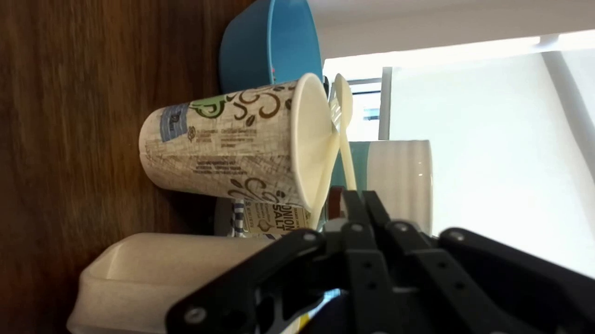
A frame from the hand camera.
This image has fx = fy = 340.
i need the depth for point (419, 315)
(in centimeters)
Roughly 8.7 cm from the viewpoint.
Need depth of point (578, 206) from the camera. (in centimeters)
102.0 cm.
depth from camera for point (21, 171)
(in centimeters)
Roughly 16.2 cm.
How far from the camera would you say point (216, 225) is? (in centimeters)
Point (216, 225) sits about 30.9 cm away.
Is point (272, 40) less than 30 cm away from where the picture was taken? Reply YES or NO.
NO
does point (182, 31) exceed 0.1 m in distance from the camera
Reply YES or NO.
YES
